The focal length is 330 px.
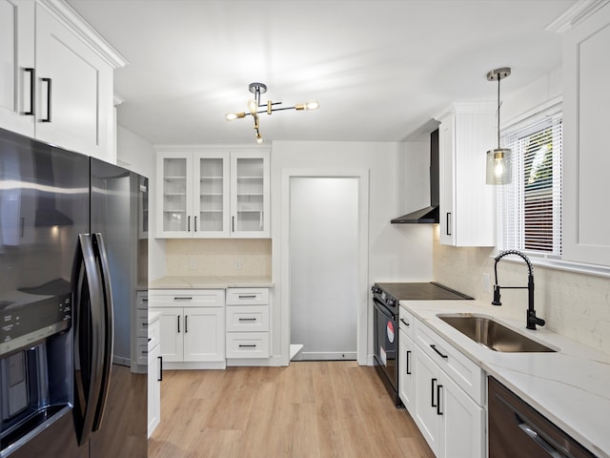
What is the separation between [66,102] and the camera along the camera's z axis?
1.40 meters

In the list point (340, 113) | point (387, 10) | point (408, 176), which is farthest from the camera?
point (408, 176)

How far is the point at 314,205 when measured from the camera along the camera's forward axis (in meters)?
4.48

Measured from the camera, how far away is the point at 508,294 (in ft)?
7.77

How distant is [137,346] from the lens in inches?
55.8

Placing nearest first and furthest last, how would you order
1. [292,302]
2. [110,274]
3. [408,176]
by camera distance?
[110,274], [408,176], [292,302]

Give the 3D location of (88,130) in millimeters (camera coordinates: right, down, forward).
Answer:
(-998, -454, 1539)

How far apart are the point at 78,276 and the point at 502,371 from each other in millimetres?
1615

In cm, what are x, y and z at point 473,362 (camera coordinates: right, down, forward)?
(78, 62, 155)

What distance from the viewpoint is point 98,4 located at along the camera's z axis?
1402 millimetres

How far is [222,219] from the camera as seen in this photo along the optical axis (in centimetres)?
386

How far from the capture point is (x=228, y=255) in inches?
162

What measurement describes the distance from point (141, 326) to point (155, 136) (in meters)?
2.59

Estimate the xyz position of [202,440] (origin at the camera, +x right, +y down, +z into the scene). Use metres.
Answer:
(-0.72, 1.48, 2.35)

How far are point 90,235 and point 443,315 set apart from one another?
83.6 inches

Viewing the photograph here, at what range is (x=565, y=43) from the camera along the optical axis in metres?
1.47

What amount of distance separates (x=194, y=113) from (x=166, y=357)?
244 centimetres

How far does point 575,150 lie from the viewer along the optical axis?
56.2 inches

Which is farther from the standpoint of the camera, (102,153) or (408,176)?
(408,176)

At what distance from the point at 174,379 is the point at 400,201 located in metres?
2.95

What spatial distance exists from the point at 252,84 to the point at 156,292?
92.7 inches

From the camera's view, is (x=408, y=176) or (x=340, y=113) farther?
(x=408, y=176)

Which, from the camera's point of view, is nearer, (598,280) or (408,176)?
(598,280)
